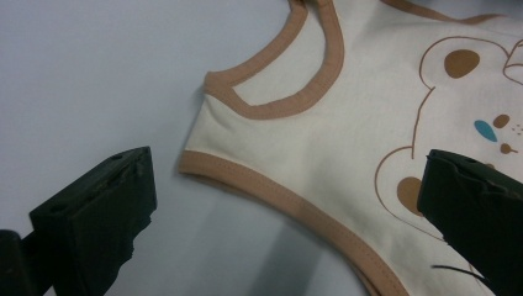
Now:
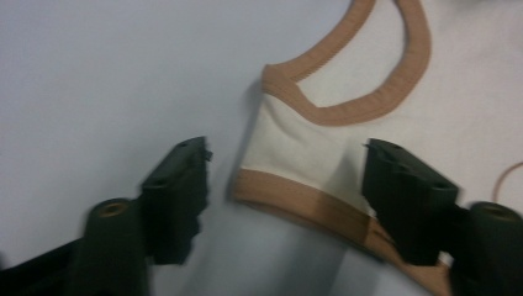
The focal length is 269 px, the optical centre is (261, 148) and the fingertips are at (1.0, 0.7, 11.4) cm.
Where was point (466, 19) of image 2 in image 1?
[374, 39]
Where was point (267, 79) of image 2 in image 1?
[207, 83]
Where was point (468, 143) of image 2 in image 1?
[363, 134]
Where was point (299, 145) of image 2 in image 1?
[229, 132]
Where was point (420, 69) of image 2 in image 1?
[332, 77]
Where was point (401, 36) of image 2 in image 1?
[322, 51]
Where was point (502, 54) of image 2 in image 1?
[397, 68]
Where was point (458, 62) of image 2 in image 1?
[363, 72]
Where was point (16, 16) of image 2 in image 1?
out of view
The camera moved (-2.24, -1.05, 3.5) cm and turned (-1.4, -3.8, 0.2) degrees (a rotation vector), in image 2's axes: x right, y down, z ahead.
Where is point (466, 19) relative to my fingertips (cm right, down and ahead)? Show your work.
In image 1: (374, 39)
Lens distortion: small
Without the rotation = (374, 39) rotated by (1.4, 3.8, -0.2) degrees = (397, 27)
Shift in x = 397 - 466 = -69 px
Pixels from centre = 397 - 261 = 136 px
Depth = (focal length * move right - pixels from centre * move ahead) / shift = (269 * (-2.24) - 136 * 3.5) / (-69) = (-602.56 - 476) / (-69) = -1078.56 / (-69) = 15.6 cm
Right of the camera ≈ 12.0 cm
Down from the camera ≈ -7.6 cm
Offset = (right, down, depth) - fingertips = (12.0, -7.6, 15.6) - (1.0, 0.7, 11.4) = (11.0, -8.3, 4.2) cm
Between the fingers? no
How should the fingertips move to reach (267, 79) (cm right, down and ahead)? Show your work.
In image 1: (207, 83)
Lens distortion: small
Without the rotation = (207, 83) rotated by (1.4, 3.8, -0.2) degrees = (225, 77)
Shift in x = 225 - 267 = -42 px
Pixels from centre = 225 - 261 = -36 px
Depth = (focal length * move right - pixels from centre * move ahead) / shift = (269 * (-2.24) - (-36) * 3.5) / (-42) = (-602.56 - (-126)) / (-42) = -476.56 / (-42) = 11.3 cm
Right of the camera = (x - centre x) * depth / focal length = (267 - 261) * 11.3 / 269 = 0.3 cm
Down from the camera = (y - centre y) * depth / focal length = (79 - 148) * 11.3 / 269 = -2.9 cm
Offset = (right, down, depth) - fingertips = (0.3, -2.9, 11.3) - (1.0, 0.7, 11.4) = (-0.7, -3.6, -0.1) cm
Between the fingers? no
